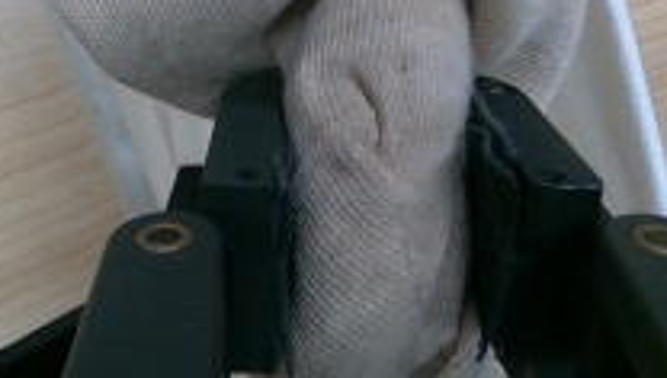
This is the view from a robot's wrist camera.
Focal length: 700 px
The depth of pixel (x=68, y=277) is 22 cm.
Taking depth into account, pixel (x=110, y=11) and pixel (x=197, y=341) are 5 cm apart.
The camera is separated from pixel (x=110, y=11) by 9 cm.
